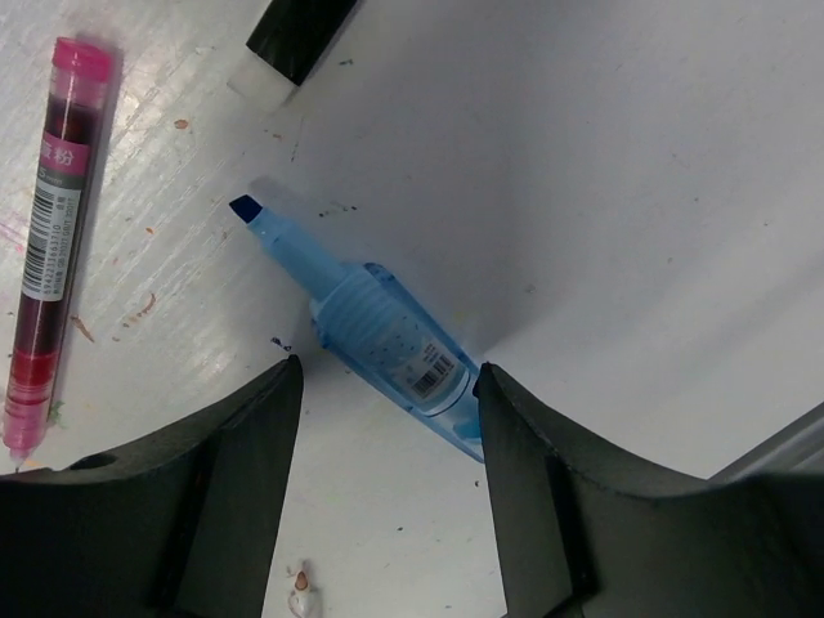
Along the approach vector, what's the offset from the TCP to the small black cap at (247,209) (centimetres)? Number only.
1.7
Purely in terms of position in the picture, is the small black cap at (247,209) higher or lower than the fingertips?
higher
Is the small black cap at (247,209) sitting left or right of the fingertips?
left
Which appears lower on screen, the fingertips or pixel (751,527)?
pixel (751,527)
